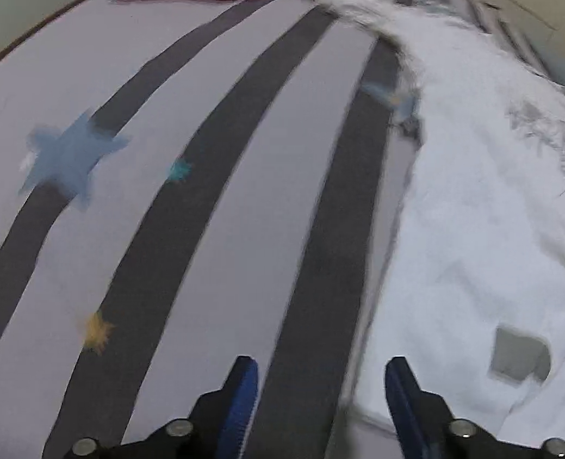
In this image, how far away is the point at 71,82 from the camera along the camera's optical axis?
0.256m

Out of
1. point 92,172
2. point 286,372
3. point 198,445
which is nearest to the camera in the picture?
point 198,445

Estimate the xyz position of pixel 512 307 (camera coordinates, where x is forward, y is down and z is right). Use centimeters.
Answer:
(18.7, 4.9, 15.7)

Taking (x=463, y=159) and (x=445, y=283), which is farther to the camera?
(x=463, y=159)

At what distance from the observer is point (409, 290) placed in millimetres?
187

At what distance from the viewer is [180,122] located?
23.7cm

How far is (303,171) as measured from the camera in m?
0.226

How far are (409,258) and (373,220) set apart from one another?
34 millimetres

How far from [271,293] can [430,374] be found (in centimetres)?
10.0

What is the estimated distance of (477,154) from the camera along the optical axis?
0.271m

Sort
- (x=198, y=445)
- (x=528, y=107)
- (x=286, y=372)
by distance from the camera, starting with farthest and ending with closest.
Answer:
(x=528, y=107) > (x=286, y=372) > (x=198, y=445)

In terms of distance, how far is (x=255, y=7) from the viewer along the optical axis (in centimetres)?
37.9

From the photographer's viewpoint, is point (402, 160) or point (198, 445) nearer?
point (198, 445)

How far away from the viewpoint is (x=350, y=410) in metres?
0.149

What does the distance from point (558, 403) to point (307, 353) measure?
0.191 metres

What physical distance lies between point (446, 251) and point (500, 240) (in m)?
0.058

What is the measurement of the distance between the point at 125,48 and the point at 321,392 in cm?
36.4

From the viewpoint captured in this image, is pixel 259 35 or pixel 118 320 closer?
pixel 118 320

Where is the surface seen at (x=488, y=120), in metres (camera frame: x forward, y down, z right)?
(0.314, -0.132, 0.225)

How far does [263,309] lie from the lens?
172 mm

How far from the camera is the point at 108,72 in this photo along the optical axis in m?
0.267

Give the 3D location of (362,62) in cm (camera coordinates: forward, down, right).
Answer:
(32.9, -18.5, 8.1)

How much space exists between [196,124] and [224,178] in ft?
0.190
